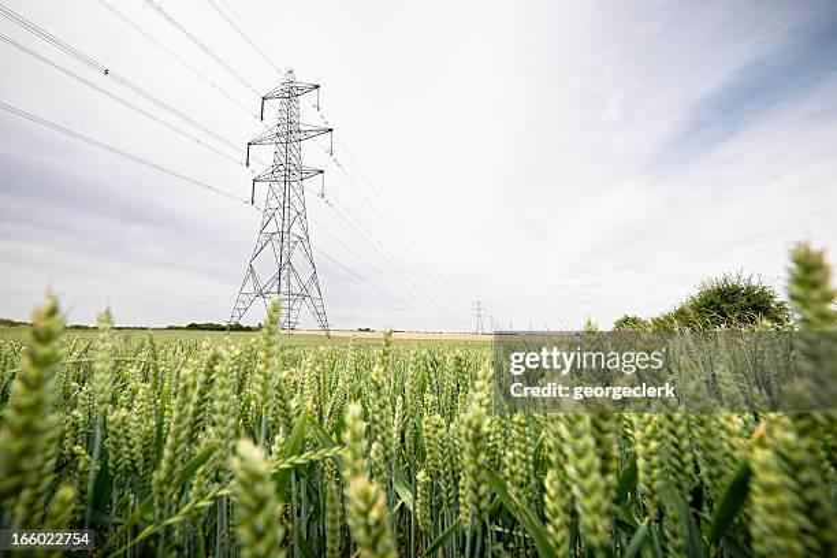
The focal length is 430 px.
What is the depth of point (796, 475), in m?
0.396
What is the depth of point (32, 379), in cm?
39.9
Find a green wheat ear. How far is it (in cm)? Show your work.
Location: (811, 289)
Edges: (803, 244), (819, 330)
Size in the image = √((819 − 803)² + (330 − 244)²) = 87 px
Real size ≈ 8.0 cm
Distance = focal length × real size / size in the image = 430 × 8.0 / 87 = 39.5 cm
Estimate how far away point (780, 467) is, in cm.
40.2
